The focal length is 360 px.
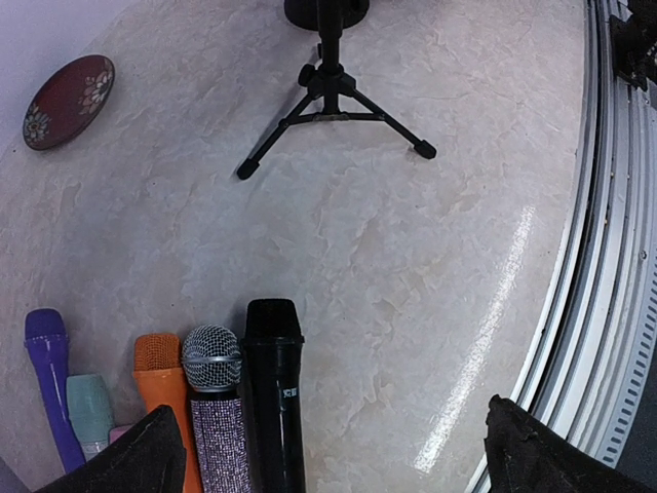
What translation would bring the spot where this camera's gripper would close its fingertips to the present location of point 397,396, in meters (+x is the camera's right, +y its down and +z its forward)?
(0.056, 0.075, 0.191)

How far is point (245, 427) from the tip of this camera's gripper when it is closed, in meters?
0.200

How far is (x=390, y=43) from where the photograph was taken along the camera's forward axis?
398mm

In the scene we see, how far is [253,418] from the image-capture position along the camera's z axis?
0.866 ft

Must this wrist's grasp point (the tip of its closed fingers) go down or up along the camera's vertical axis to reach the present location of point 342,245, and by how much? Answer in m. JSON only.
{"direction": "up", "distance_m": 0.052}

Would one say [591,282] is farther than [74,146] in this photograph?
No

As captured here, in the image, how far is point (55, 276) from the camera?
31.8 centimetres

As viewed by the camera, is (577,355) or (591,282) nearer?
(577,355)

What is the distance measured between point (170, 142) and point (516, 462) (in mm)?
400

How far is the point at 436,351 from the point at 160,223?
286mm

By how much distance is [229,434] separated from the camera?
24.6 centimetres

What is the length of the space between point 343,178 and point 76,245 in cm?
29.5

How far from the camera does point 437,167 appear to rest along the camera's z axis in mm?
345

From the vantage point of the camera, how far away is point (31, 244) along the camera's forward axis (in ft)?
1.078

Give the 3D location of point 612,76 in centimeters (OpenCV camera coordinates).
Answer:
(43.9, -26.5, 39.9)

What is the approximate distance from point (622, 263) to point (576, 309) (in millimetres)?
91

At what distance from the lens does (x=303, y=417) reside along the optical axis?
0.281 meters

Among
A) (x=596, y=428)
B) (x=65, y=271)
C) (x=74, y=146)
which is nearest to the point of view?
(x=596, y=428)

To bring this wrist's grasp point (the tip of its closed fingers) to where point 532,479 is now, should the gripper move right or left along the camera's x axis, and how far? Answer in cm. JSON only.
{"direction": "right", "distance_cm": 5.0}

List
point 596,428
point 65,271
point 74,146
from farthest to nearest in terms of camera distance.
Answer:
point 74,146, point 65,271, point 596,428

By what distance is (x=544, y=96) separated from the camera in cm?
37.7

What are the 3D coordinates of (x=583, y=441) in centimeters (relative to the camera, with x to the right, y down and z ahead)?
(25.1, 19.2, 26.1)

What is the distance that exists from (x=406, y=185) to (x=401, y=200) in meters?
0.017

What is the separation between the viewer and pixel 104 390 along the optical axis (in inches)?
10.44

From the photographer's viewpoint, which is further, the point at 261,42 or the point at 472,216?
the point at 261,42

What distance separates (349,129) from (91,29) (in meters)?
0.456

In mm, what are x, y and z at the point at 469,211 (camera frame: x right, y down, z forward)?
(135, -35, 332)
